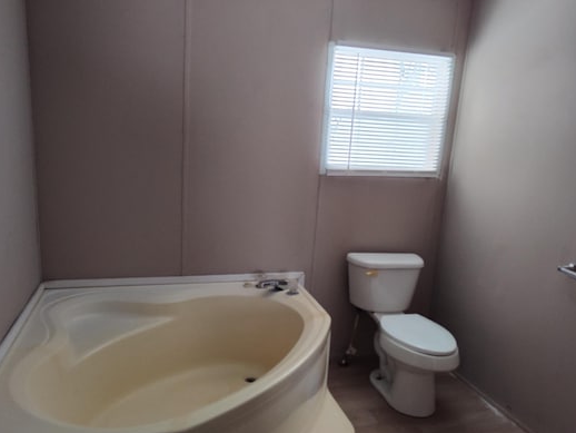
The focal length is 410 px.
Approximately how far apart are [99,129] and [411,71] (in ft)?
5.97

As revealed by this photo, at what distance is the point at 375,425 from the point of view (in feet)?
6.85

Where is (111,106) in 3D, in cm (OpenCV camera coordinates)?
(-89, -55, 205)

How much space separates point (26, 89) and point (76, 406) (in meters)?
1.43

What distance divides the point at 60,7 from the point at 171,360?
5.88 ft

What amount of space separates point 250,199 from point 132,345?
99 cm

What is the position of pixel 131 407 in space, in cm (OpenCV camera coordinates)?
(-73, 89, 184)

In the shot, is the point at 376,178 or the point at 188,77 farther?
the point at 376,178

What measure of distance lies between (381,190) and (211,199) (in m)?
1.08

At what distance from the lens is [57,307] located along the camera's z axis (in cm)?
190

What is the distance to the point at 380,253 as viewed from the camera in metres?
2.63

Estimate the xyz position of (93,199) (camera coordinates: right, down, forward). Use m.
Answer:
(-1.01, -0.09, 2.10)

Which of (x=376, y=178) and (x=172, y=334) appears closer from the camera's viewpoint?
(x=172, y=334)

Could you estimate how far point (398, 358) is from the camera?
6.97 feet

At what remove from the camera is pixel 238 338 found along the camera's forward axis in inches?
88.0

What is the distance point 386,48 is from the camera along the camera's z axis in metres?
2.44

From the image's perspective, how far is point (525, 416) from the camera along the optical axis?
2093mm

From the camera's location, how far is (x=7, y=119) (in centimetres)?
160

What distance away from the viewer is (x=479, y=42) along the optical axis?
248 cm

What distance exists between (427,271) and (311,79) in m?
1.48
